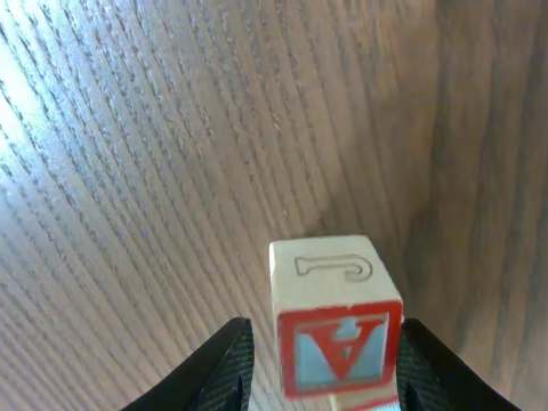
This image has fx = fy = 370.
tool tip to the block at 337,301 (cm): 1.5
